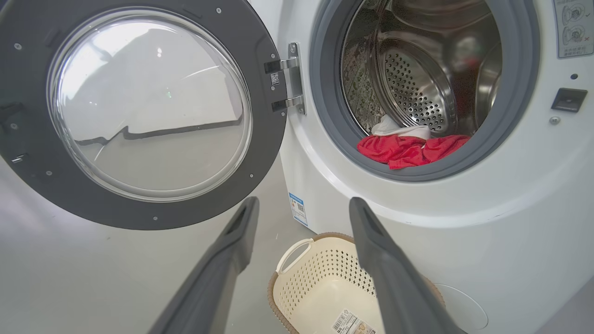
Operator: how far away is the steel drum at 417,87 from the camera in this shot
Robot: 62.9 centimetres
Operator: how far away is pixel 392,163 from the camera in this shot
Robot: 39.3 centimetres
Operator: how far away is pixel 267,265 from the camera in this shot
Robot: 66.4 centimetres
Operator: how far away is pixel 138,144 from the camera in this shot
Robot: 37.8 centimetres
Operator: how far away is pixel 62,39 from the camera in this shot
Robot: 28.1 centimetres
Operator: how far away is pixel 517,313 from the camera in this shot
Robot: 32.7 centimetres
